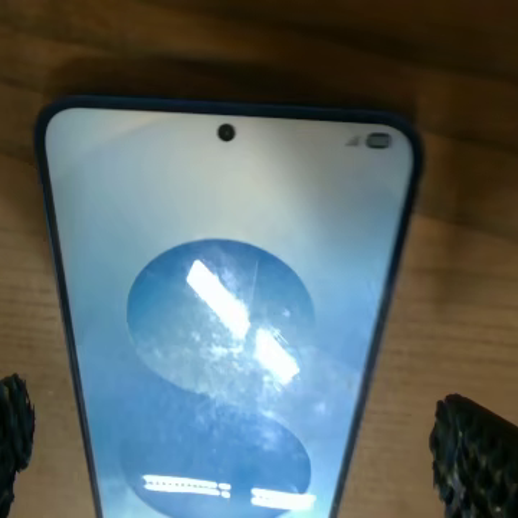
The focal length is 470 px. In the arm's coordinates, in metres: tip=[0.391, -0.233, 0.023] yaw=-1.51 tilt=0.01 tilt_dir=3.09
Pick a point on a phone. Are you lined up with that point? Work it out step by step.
Phone: pixel (229, 206)
Where the gripper would land: (227, 358)
Offset right in the picture ≈ 0.000 m
Offset up in the picture ≈ 0.039 m
Picture right, in the arm's axes = (cos(yaw), sin(yaw)) = (cos(-1.51), sin(-1.51)) = (0.061, -0.998)
Picture up, in the arm's axes = (-sin(yaw), cos(yaw)) = (0.998, 0.061)
Move = offset right × picture right + offset up × picture up = 0.000 × (0.061, -0.998) + 0.039 × (0.998, 0.061) = (0.039, 0.002) m
Goal = tip + move = (0.391, -0.233) + (0.039, 0.002) = (0.430, -0.231) m
Length of the move = √(0.039² + 0.002²) = 0.039 m
Lined up (within 0.02 m)? 0.039 ≥ 0.02, so no
